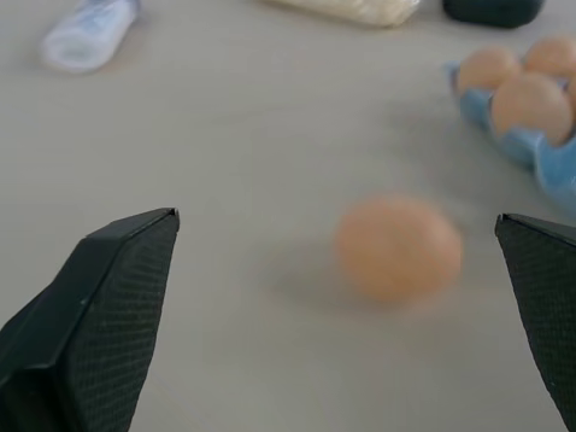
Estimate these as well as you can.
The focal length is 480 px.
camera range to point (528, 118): 9.9 inches.
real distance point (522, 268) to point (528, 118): 7.5 inches.
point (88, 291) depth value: 2.6 inches.
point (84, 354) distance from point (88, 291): 0.3 inches.
